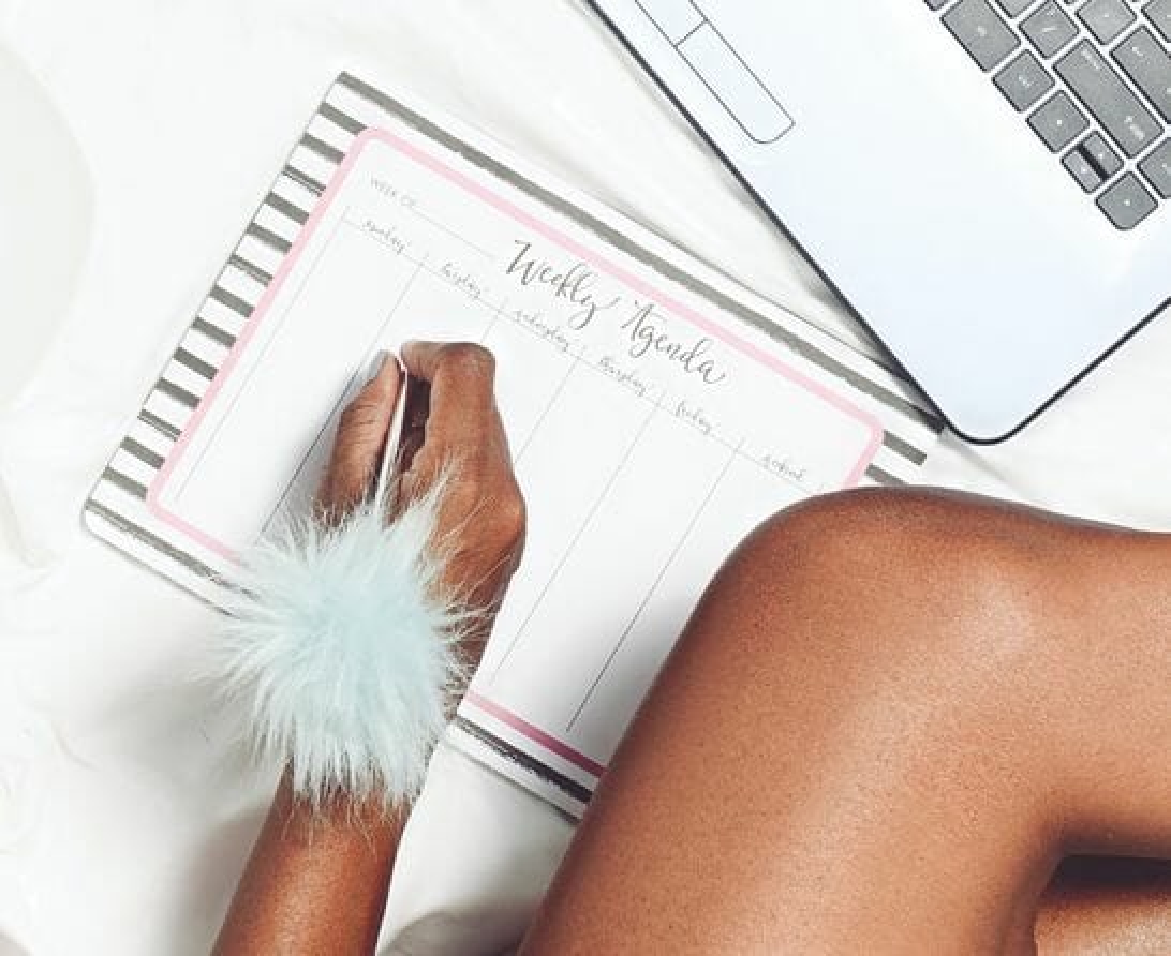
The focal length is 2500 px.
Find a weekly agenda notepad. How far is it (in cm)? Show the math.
Location: (575, 404)
Edges: (202, 307), (903, 481)
Span in pixels = sqrt((903 - 202)^2 + (481 - 307)^2) = 722 px
Physical span: about 28.4 cm
Depth = focal length * physical span / span in pixels = 2500 * 28.4 / 722 = 98.3 cm
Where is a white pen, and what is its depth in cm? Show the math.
Location: (393, 434)
Edges: (380, 500), (402, 363)
Span in pixels = sqrt((402 - 380)^2 + (500 - 363)^2) = 139 px
Physical span: about 5.1 cm
Depth = focal length * physical span / span in pixels = 2500 * 5.1 / 139 = 91.7 cm
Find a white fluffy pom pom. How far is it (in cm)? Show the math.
Location: (346, 650)
Edges: (346, 794), (357, 509)
Span in pixels = sqrt((357 - 346)^2 + (794 - 509)^2) = 285 px
Physical span: about 9.7 cm
Depth = focal length * physical span / span in pixels = 2500 * 9.7 / 285 = 85.1 cm
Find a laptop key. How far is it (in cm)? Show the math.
Location: (1109, 99)
Edges: (1069, 52), (1148, 144)
Span in pixels = sqrt((1148 - 1069)^2 + (144 - 52)^2) = 121 px
Physical span: about 4.5 cm
Depth = focal length * physical span / span in pixels = 2500 * 4.5 / 121 = 93.0 cm
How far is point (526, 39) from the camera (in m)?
0.992
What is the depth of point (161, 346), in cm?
99.2
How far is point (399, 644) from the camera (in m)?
0.843
